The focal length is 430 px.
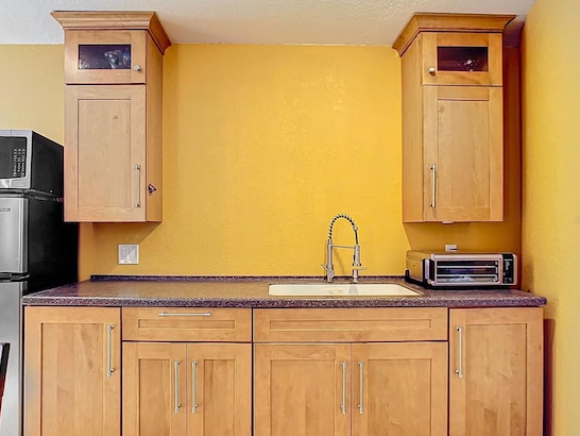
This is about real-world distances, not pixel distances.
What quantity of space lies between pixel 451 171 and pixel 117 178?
1.77 meters

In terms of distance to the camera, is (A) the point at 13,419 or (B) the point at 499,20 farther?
(B) the point at 499,20

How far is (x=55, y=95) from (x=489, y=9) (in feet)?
8.17

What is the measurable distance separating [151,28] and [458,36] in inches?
64.3

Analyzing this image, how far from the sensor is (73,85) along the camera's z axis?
89.0 inches

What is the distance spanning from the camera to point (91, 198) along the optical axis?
2258 millimetres

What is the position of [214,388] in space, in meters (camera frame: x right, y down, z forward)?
(-0.35, 0.77, 1.96)

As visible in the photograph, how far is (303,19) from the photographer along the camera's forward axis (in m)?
2.33

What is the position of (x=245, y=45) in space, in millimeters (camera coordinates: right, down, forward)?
(-266, -1037, 2609)

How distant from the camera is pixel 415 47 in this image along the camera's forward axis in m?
2.40

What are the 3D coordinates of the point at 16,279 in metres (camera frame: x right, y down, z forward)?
(-1.27, 0.28, 1.98)

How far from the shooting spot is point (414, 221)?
2.47 meters

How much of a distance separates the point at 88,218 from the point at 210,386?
108 centimetres

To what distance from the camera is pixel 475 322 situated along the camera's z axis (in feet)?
6.65

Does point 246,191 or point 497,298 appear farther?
point 246,191

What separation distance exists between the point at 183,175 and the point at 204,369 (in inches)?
45.9

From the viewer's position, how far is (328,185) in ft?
8.64

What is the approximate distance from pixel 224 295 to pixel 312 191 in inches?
35.1

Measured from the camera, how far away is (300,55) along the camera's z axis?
2.63 meters

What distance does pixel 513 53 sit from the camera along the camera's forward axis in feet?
8.60
